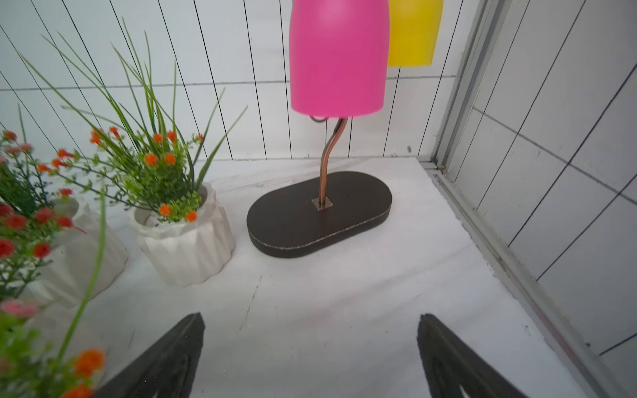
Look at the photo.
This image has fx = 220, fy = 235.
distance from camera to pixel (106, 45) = 387 mm
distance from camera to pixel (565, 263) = 240 mm
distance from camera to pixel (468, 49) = 371 mm
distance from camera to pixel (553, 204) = 256 mm
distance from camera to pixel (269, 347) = 198 mm
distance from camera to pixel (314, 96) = 171 mm
